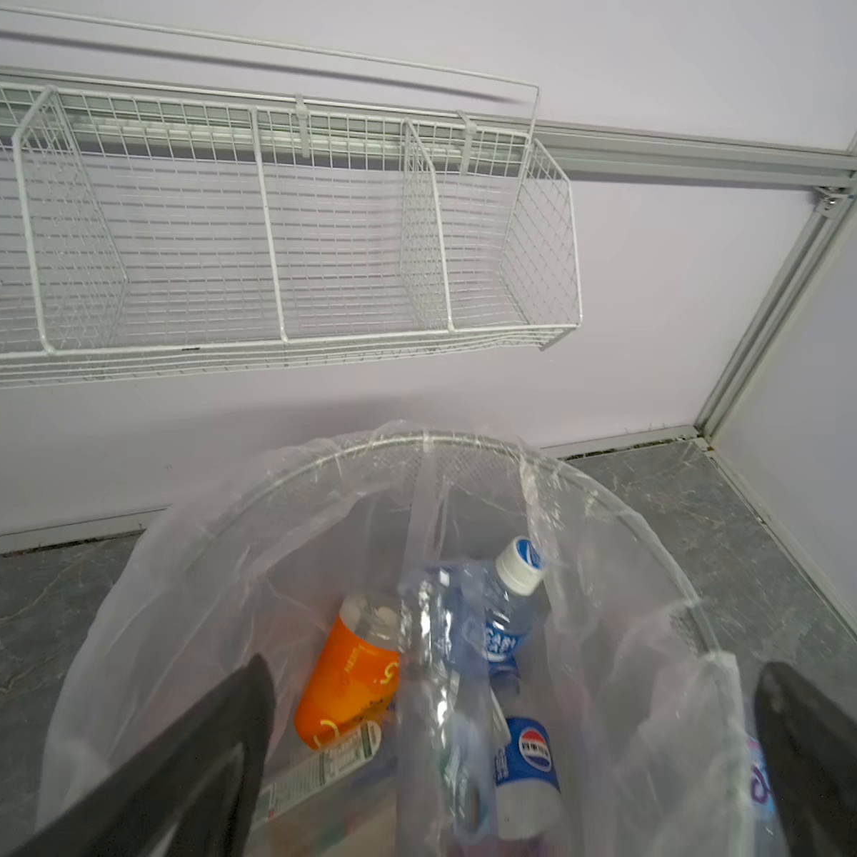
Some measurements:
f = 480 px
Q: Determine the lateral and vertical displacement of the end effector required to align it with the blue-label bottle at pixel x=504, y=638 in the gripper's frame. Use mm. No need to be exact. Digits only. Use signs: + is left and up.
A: [-5, -178]
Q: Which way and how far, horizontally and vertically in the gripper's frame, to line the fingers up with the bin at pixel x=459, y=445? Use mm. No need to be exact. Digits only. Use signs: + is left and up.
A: [23, -61]
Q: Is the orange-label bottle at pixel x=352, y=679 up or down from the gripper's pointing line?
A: down
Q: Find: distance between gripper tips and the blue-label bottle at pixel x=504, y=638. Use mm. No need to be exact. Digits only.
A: 244
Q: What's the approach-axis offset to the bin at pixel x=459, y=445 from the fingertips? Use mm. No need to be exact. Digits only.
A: 205
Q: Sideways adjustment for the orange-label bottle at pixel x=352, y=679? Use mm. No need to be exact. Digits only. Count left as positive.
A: 97
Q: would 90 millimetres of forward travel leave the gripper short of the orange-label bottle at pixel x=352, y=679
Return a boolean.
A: True
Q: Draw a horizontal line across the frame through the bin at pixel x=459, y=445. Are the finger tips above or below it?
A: Below
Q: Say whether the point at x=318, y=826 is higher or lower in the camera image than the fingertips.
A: Lower
